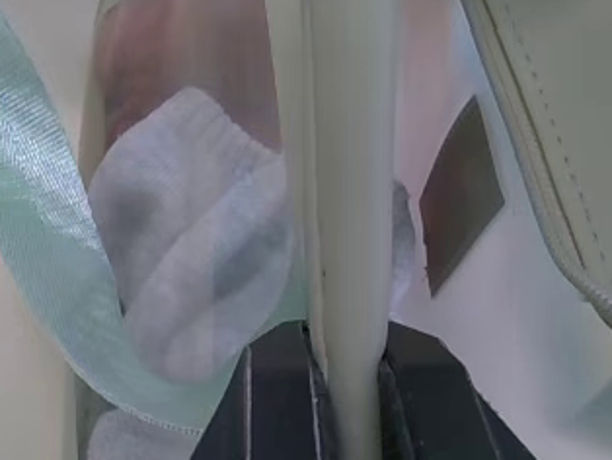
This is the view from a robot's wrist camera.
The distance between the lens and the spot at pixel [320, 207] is 83 millimetres.
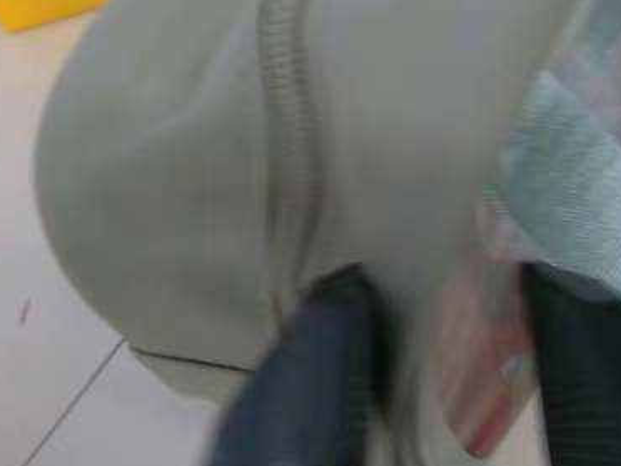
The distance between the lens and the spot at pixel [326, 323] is 78 millimetres.
